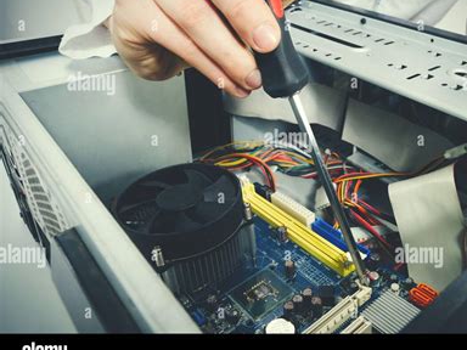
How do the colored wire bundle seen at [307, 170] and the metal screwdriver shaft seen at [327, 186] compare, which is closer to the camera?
The metal screwdriver shaft
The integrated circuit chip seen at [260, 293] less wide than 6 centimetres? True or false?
True
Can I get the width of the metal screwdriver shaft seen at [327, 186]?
0.6 centimetres
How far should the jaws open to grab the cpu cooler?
8.4 centimetres
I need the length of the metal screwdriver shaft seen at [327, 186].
11.8 centimetres
